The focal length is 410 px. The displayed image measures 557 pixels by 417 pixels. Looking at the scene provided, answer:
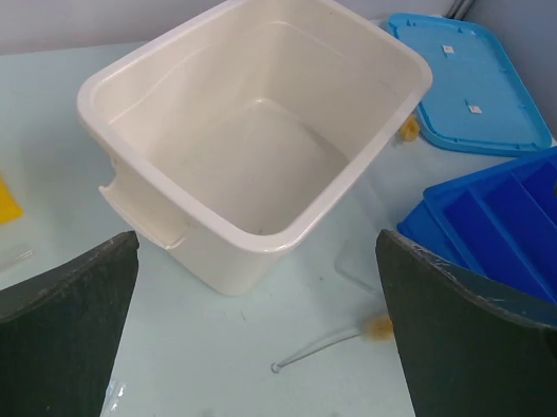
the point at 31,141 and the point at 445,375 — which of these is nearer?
the point at 445,375

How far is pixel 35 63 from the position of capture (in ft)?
1.871

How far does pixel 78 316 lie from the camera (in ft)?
0.332

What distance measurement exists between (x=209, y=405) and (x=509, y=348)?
381 millimetres

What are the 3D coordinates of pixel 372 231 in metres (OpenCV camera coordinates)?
(0.122, 0.030, 0.546)

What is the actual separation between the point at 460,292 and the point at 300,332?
383 millimetres

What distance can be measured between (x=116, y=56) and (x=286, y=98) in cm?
26.9

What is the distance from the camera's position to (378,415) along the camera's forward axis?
0.431 m

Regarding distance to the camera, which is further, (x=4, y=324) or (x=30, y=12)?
(x=30, y=12)

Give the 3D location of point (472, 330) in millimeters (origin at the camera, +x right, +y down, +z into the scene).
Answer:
(39, 25, 85)

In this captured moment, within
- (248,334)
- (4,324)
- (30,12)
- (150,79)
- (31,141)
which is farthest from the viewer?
(30,12)

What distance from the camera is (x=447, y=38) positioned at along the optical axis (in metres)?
0.811

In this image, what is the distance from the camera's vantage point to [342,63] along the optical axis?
1.715 ft

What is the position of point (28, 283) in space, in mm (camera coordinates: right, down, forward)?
(-60, 18, 96)

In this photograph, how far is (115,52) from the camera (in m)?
0.617

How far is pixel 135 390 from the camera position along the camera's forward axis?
0.392 meters

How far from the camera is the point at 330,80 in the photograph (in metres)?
0.549

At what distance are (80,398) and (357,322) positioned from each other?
40.7cm

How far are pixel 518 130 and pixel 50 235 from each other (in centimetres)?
72.9

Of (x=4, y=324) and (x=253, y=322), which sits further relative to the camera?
(x=253, y=322)

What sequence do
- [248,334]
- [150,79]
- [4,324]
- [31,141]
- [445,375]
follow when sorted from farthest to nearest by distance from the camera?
1. [31,141]
2. [248,334]
3. [150,79]
4. [445,375]
5. [4,324]

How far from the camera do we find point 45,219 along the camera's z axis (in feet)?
1.501

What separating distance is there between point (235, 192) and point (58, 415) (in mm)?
441
